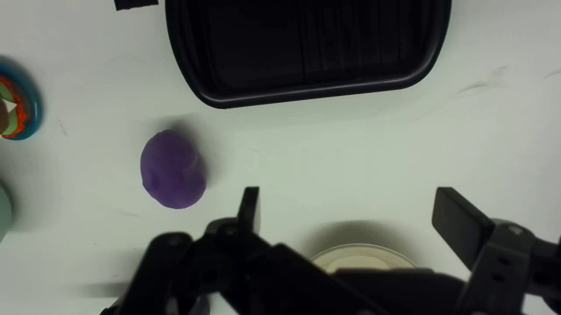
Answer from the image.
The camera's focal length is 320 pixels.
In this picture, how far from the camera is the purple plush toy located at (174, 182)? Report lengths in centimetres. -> Somewhere near 33.8 cm.
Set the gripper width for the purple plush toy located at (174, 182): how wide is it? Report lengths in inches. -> It's about 2.5 in across.
